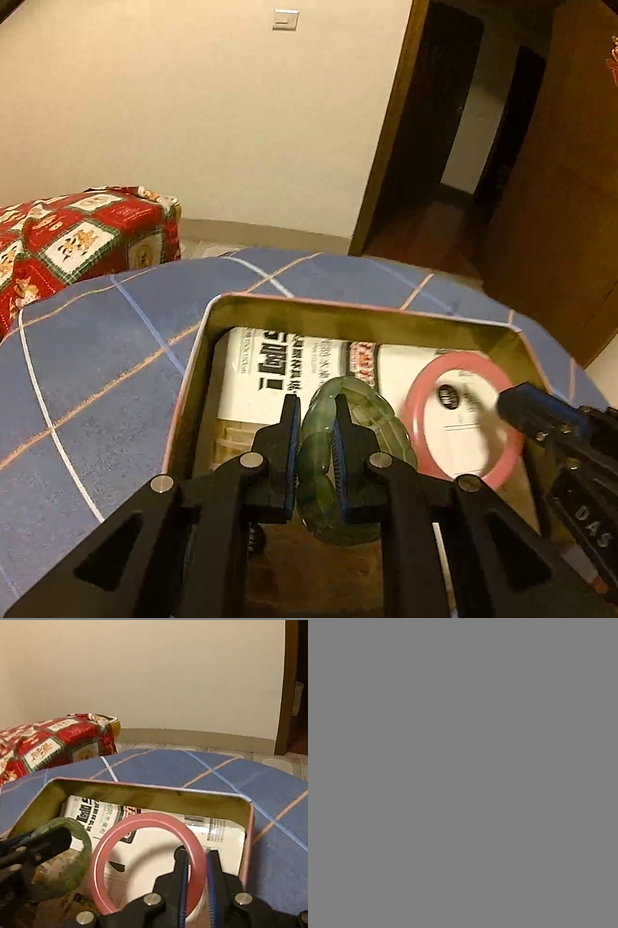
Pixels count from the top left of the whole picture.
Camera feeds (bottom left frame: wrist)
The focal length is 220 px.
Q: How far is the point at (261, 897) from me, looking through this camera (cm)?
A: 11.8 centimetres from the camera.
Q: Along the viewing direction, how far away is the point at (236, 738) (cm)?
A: It's about 127.2 centimetres away.
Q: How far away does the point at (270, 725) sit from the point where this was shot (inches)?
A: It's roughly 44.3 inches from the lens.
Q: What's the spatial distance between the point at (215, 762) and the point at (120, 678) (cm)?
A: 129.0 centimetres or so.
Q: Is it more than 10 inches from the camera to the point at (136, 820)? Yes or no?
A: no
